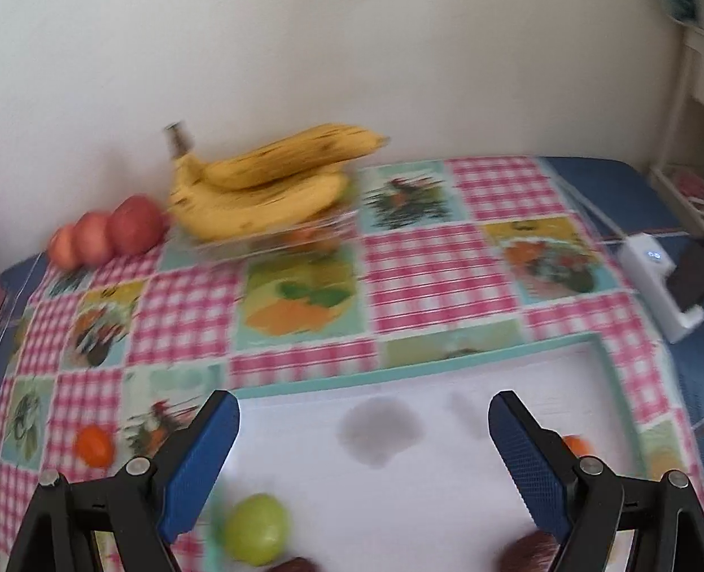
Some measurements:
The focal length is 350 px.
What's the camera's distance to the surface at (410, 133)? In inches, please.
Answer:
15.8 inches
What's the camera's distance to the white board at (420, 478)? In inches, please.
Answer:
7.9 inches
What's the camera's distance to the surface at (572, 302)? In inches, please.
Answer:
10.1 inches
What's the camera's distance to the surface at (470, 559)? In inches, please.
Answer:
6.3 inches
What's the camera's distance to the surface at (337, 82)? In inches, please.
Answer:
13.7 inches
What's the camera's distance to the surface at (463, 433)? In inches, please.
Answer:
8.4 inches
